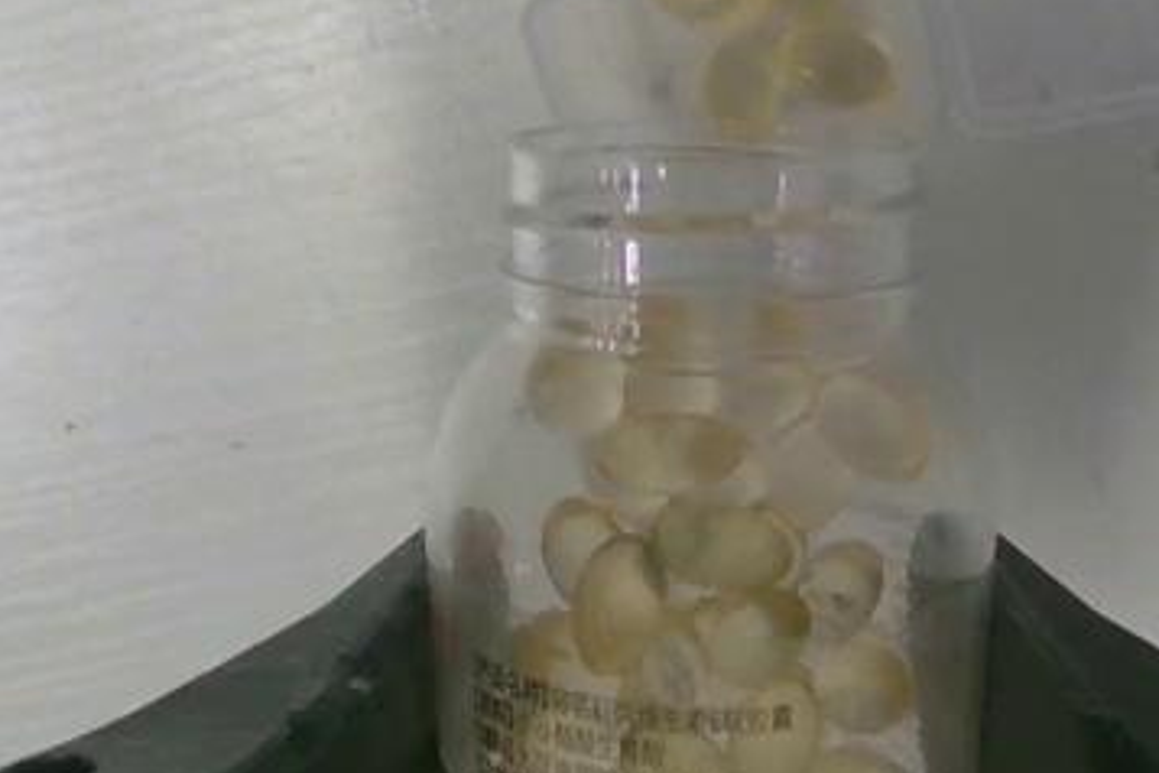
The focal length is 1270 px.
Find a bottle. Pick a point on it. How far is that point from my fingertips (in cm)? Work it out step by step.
Where the fingertips would meet: pixel (713, 536), depth: about 14.9 cm
Bottle: pixel (709, 537), depth: about 9.9 cm
Ahead = object depth - fingertip depth = 9.9 - 14.9 = -5.0 cm
Right of the fingertips: about 0.0 cm
Down from the fingertips: about -0.6 cm
Straight-line distance = sqrt(ahead^2 + right^2 + down^2) = sqrt((-5.0)^2 + 0.0^2 + (-0.6)^2) = 5.0 cm
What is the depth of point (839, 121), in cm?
15.5
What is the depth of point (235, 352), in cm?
17.5
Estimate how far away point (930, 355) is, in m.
0.167
